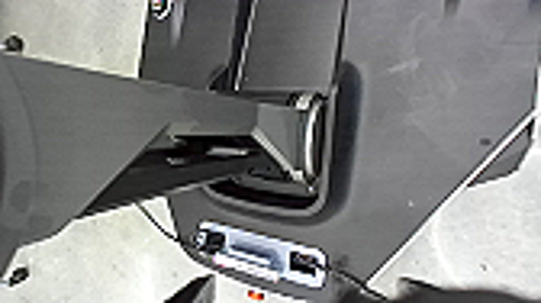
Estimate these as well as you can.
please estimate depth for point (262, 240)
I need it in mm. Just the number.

449

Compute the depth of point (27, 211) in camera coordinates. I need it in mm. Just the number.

126

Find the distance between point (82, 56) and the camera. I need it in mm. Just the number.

1077

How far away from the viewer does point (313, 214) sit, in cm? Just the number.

40.9

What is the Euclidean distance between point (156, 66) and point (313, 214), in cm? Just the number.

42.8

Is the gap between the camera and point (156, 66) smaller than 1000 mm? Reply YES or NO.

YES

